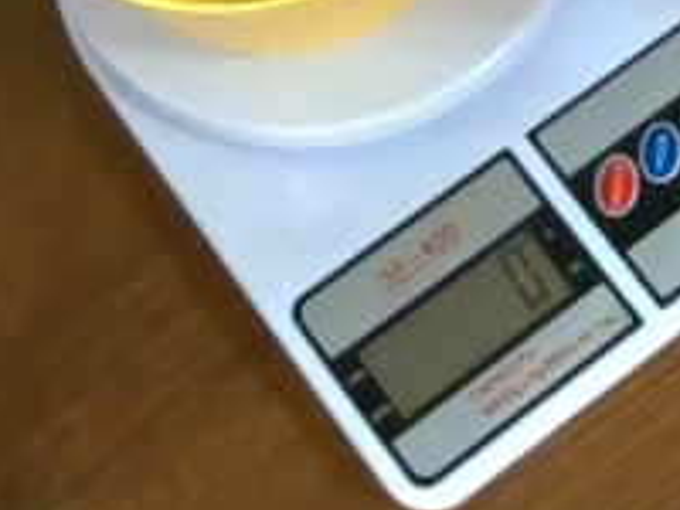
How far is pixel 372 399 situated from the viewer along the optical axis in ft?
0.883

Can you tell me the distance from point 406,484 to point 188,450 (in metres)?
0.061

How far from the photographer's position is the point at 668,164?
10.67 inches

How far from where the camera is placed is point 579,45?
280mm

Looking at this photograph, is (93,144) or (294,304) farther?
(93,144)

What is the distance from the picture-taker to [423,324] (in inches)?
10.69

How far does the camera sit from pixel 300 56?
278mm

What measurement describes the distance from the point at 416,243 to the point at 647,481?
0.083m

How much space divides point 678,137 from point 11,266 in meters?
0.182

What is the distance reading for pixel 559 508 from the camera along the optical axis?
271mm

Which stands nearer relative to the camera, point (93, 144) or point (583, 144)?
point (583, 144)

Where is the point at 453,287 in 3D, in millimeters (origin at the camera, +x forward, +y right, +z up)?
(273, 29, -8)

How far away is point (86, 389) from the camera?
30.4 centimetres

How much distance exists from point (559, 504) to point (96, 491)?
0.118m

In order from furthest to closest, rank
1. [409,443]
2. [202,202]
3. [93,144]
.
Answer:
[93,144] > [202,202] > [409,443]

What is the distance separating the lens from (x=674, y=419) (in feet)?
0.890

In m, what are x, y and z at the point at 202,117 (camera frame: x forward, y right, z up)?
(0.283, -0.033, 0.034)

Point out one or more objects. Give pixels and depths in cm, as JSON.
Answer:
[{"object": "display", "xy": [470, 304], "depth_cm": 27.1}]
